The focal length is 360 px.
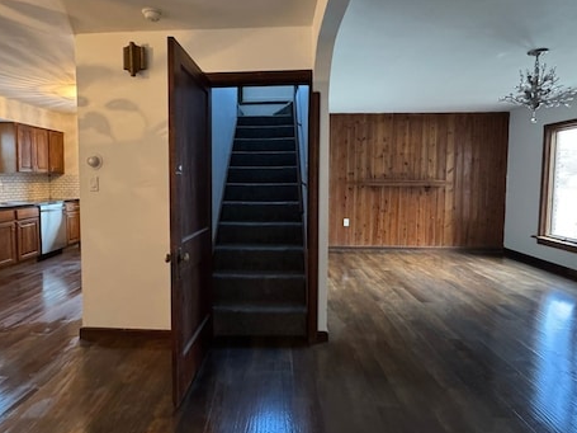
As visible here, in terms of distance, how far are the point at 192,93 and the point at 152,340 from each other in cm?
192

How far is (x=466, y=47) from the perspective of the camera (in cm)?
319

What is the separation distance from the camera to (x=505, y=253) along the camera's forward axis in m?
6.53

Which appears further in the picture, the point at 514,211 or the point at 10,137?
the point at 514,211

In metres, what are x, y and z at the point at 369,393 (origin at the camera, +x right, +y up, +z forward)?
(0.48, -1.06, 2.28)

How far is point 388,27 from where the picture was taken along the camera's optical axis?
2.71m

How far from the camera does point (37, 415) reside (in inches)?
75.3

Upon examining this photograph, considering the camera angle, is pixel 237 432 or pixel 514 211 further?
pixel 514 211

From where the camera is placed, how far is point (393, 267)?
5476 mm

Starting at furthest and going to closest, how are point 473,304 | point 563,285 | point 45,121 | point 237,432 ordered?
point 45,121 → point 563,285 → point 473,304 → point 237,432

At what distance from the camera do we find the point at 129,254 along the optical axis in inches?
110

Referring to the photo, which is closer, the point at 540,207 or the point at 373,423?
the point at 373,423

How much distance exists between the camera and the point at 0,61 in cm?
324

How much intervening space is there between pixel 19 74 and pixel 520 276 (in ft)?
21.7

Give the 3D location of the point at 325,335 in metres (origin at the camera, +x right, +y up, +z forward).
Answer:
(0.28, -0.94, 2.96)

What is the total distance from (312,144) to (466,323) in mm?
2155

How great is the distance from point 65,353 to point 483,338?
324 cm

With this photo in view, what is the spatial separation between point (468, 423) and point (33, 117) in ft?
21.8

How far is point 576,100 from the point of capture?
16.4ft

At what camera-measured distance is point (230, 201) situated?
4.08m

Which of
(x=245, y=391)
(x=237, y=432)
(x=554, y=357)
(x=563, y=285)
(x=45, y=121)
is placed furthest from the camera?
(x=45, y=121)

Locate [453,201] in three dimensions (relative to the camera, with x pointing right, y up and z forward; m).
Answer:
(2.88, 0.29, 6.63)

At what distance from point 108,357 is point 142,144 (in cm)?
159
